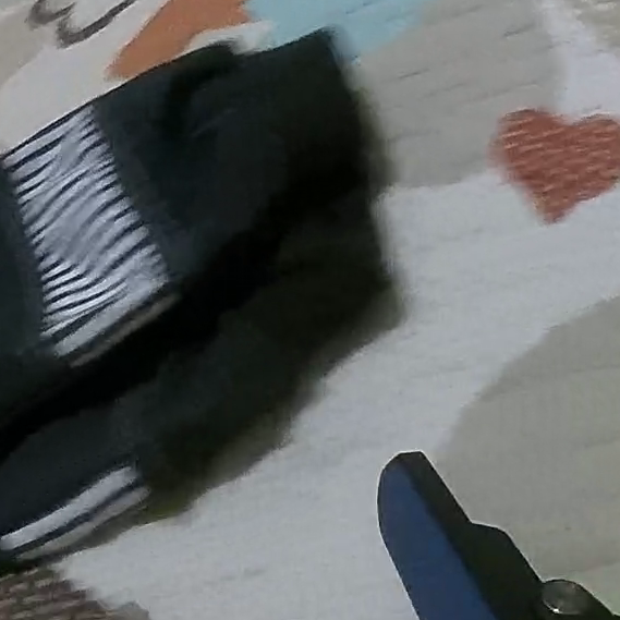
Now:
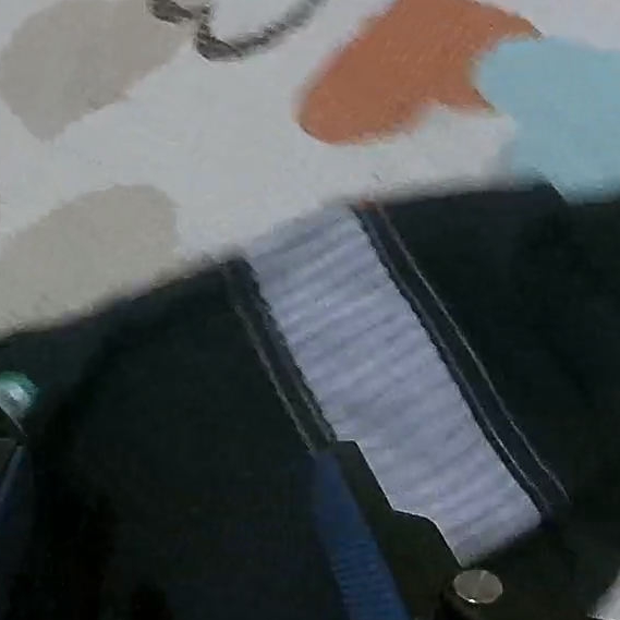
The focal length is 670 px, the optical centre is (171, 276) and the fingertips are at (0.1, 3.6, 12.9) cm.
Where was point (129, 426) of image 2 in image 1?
out of view
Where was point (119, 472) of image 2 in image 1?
out of view
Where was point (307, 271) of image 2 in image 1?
[43, 160]
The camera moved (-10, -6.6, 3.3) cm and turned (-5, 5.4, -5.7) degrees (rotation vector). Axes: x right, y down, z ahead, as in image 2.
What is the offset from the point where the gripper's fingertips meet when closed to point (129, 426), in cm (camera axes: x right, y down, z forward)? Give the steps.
In image 1: out of view, so can't triangulate
Depth ≈ 18.5 cm
Right of the camera = (x - centre x) × depth / focal length = (129 - 171) × 18.5 / 670 = -1.2 cm
Down from the camera = (y - centre y) × depth / focal length = (426 - 276) × 18.5 / 670 = 4.1 cm
Offset = (right, down, depth) - fingertips = (-1.2, 4.1, 18.5) - (0.1, 3.6, 12.9) = (-1.3, 0.5, 5.6) cm
Would the fingertips close on that exact spot? no
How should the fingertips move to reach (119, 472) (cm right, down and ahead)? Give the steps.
In image 1: out of view, so can't triangulate
Depth ≈ 17.9 cm
Right of the camera ≈ -1.4 cm
Down from the camera ≈ 5.4 cm
Offset = (right, down, depth) - fingertips = (-1.4, 5.4, 17.9) - (0.1, 3.6, 12.9) = (-1.5, 1.8, 5.0) cm
Would the fingertips close on that exact spot? no
